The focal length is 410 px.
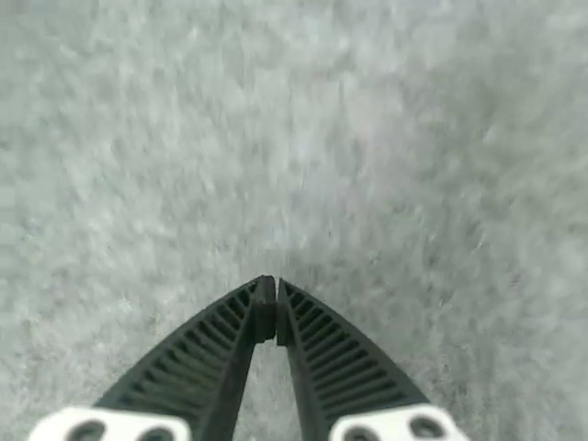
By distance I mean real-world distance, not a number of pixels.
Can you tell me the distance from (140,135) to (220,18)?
5.6cm

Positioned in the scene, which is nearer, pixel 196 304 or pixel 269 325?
pixel 269 325

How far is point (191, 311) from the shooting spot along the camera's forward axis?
5.81 inches

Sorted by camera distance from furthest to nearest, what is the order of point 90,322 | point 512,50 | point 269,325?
point 512,50 → point 90,322 → point 269,325

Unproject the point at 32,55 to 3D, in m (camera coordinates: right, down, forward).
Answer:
(-0.103, -0.063, 0.158)

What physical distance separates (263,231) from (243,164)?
2.6 cm

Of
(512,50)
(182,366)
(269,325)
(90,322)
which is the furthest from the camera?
(512,50)

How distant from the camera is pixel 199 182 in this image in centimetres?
15.4

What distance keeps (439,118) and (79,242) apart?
14.2 centimetres

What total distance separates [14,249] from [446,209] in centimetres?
15.7

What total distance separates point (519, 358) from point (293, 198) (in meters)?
0.100

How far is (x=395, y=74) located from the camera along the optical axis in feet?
0.533

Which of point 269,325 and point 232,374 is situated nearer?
point 232,374

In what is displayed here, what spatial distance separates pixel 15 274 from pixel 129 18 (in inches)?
4.10

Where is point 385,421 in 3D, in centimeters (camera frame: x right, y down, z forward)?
(1.5, 3.6, 7.4)

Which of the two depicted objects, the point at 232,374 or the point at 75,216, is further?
the point at 75,216

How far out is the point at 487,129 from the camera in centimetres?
16.1

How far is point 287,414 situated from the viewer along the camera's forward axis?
14.4 cm

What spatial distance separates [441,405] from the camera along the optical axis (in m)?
0.146

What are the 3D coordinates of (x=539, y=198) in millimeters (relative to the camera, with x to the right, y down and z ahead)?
(90, -8, 158)

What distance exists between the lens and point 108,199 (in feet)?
0.497

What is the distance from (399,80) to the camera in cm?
16.2

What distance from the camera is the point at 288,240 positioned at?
15.2cm
